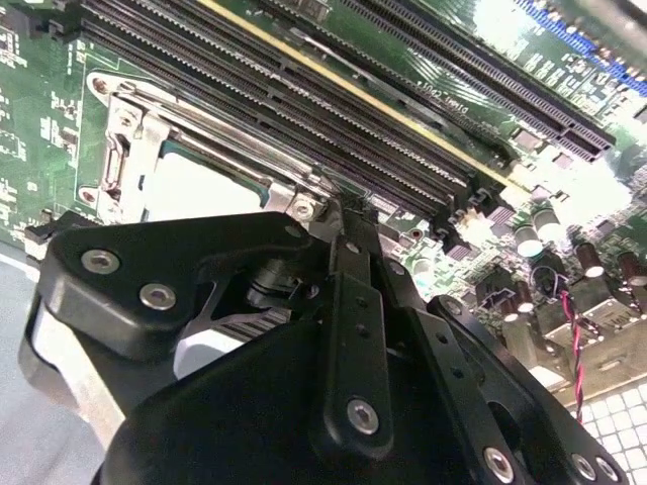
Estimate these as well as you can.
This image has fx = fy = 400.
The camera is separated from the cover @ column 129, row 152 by 15.0 cm.
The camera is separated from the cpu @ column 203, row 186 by 15.0 cm.
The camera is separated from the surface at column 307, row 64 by 11.9 cm.
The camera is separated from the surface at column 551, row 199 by 13.9 cm.
